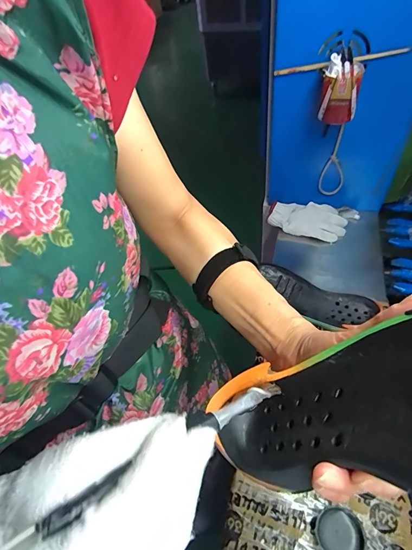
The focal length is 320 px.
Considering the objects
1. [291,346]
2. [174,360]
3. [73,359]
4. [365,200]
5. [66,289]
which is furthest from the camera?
[365,200]

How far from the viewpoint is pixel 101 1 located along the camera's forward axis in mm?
212

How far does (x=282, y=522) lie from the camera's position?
45.2 centimetres

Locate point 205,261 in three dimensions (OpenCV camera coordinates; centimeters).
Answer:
(0.0, -1.5, 34.8)

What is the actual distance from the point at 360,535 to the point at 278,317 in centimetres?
35.5

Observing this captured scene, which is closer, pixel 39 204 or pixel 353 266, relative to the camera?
pixel 39 204

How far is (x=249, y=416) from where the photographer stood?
0.261 metres

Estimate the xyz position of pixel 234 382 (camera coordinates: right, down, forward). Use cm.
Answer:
(2.2, 8.4, 25.6)

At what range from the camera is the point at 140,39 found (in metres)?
0.232

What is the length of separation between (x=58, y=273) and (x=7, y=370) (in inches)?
2.38

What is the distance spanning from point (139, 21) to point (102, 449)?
0.942 feet

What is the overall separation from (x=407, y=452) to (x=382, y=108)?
0.759 m

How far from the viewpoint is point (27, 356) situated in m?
0.189

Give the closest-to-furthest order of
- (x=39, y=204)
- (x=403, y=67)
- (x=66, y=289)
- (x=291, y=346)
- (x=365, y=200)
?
(x=39, y=204) < (x=66, y=289) < (x=291, y=346) < (x=403, y=67) < (x=365, y=200)

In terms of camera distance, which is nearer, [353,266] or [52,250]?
[52,250]

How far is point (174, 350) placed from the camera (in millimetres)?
392

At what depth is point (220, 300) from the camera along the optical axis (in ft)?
1.092

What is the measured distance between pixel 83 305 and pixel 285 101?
0.749 meters

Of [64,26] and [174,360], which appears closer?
[64,26]

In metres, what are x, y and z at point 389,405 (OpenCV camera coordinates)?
(0.103, 0.073, 0.183)

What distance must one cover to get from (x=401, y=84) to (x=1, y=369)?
2.691ft

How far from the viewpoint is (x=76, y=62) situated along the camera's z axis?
7.46 inches

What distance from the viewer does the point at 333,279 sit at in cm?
71.7
